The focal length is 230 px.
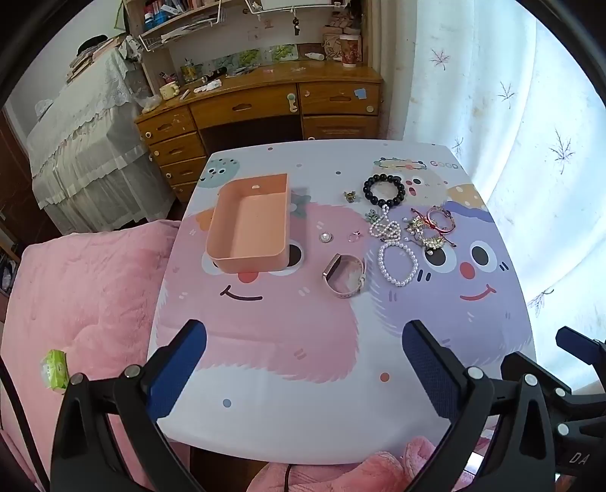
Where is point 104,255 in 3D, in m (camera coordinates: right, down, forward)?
(-0.679, -0.005, 0.590)

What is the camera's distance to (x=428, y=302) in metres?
0.308

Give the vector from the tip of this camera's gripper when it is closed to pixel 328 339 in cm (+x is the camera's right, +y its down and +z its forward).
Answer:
(3.6, 7.7, 16.9)

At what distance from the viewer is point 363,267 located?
0.346 metres

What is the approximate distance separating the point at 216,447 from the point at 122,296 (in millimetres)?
512

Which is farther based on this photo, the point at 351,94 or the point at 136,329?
the point at 351,94

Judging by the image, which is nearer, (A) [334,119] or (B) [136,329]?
(B) [136,329]

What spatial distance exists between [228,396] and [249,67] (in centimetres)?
139.3

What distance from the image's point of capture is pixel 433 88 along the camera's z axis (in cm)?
43.2

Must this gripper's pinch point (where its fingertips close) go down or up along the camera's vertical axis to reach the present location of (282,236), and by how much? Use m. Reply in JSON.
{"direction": "up", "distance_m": 0.069}

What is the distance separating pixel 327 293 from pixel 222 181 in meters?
0.356

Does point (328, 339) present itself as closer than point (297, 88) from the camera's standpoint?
Yes

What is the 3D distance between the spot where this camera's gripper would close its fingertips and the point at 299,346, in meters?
0.189

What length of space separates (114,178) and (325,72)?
126.4 centimetres

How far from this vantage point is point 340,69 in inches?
30.57

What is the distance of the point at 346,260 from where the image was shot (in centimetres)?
35.9

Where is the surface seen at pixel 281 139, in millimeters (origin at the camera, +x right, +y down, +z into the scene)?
(-95, -559, 1004)

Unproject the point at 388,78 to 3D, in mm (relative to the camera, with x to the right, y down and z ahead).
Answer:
(337, -695, 666)

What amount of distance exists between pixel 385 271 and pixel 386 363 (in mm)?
136

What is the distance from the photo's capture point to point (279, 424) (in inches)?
9.62

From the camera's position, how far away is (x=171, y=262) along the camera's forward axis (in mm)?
393

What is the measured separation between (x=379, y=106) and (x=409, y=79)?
33.9 cm

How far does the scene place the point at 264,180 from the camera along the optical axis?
42.1 centimetres

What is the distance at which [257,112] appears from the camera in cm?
85.9

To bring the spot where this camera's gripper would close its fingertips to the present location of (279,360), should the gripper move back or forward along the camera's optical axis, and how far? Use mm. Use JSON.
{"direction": "forward", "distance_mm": 160}

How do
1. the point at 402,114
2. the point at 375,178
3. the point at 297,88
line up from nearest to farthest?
the point at 375,178 → the point at 402,114 → the point at 297,88

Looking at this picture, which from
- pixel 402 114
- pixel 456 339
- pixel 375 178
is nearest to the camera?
pixel 456 339
